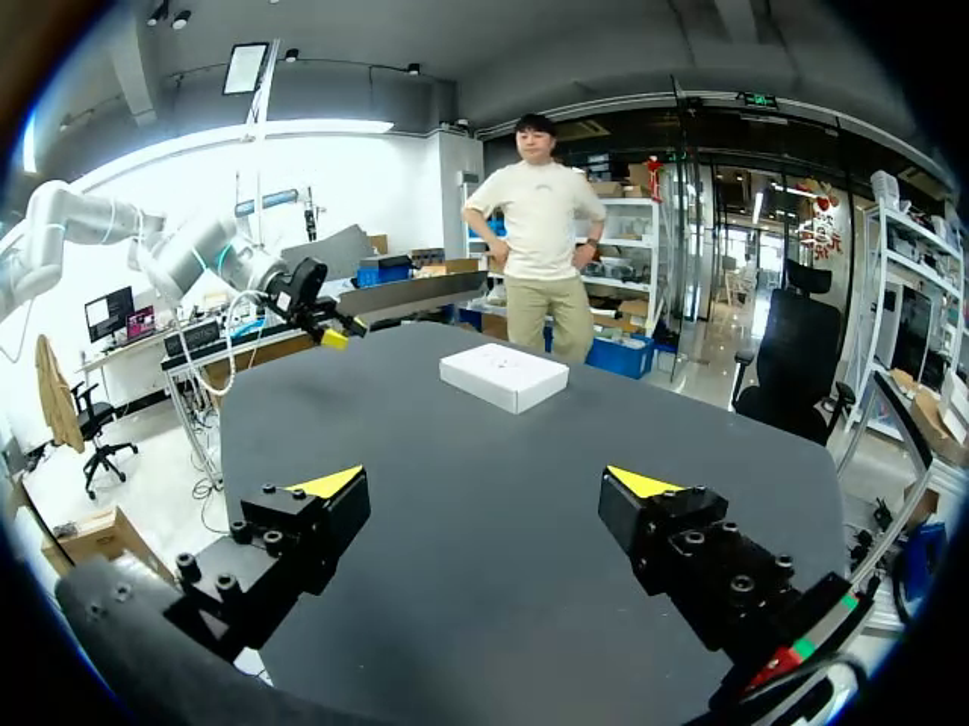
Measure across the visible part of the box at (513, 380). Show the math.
True span ~ 22.8 cm
Edge pixels: (440, 358), (555, 394)
Span in the image = sqrt((555 - 440)**2 + (394 - 358)**2) = 121 px
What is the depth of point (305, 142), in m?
2.442
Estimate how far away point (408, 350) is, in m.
0.791
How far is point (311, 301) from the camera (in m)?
0.483
